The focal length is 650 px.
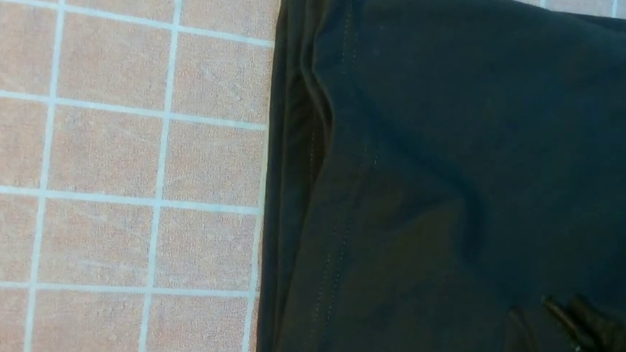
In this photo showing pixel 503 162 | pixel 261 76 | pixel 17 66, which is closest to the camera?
pixel 17 66

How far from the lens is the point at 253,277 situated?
0.308 meters

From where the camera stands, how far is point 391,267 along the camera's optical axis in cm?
31.9

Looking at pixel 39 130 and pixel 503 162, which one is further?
pixel 503 162

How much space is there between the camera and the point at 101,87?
285 millimetres

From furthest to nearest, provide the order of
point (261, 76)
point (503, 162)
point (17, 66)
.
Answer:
point (503, 162) → point (261, 76) → point (17, 66)

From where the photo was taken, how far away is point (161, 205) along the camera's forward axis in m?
0.294

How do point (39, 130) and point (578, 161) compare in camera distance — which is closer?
point (39, 130)

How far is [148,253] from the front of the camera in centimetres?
29.3

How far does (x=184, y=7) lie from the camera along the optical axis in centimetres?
29.5

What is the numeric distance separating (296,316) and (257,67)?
0.119 metres

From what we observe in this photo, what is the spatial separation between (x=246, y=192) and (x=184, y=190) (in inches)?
1.13

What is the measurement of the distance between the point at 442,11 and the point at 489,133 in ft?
0.217

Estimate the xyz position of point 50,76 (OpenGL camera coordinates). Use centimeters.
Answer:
(-11.1, 4.2, -27.8)

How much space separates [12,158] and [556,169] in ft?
0.878

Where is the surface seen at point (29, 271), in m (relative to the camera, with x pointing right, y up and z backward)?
(-0.120, -0.041, -0.276)

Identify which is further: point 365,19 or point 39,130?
point 365,19

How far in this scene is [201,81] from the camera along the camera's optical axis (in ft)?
0.978

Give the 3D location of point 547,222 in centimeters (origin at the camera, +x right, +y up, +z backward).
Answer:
(12.5, -2.5, -35.0)

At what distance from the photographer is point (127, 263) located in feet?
0.949

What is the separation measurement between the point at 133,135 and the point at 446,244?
16.0cm

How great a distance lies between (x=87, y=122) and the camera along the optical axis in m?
0.283

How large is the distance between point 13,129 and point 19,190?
2.6 cm
